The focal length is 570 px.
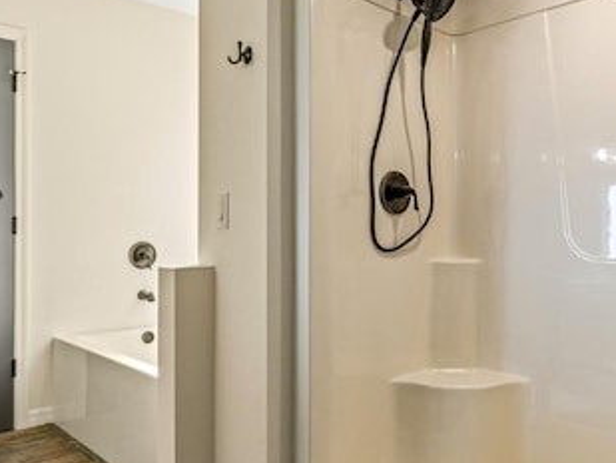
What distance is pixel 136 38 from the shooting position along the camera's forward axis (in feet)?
11.4

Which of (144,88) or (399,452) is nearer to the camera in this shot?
(399,452)

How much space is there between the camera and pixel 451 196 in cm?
236

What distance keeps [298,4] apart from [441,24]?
76 cm

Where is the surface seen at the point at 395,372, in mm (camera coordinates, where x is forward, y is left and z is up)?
(2123, -343, -537)

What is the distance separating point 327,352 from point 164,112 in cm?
227

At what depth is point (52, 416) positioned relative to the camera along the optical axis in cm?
316

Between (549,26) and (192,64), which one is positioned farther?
(192,64)

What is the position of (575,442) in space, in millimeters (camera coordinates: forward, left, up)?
(1946, -971, -761)

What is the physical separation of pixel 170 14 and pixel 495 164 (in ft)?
7.76

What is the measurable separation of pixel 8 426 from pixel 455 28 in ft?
9.60

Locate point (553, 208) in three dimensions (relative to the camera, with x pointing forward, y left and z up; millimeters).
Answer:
(2029, -920, 84)

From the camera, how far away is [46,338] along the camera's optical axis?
318 cm

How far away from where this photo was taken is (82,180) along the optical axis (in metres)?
3.30

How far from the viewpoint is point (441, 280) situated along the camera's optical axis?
2287 millimetres

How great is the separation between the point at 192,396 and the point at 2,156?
5.98 ft

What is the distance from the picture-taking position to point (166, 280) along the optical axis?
6.58ft

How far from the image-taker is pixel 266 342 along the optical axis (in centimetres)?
182

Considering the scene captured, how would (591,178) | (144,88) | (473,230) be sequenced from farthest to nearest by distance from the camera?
(144,88) > (473,230) > (591,178)

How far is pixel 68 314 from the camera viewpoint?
3.25m

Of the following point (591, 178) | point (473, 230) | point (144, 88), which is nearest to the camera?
point (591, 178)

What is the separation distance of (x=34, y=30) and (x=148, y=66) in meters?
0.61

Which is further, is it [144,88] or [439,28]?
[144,88]
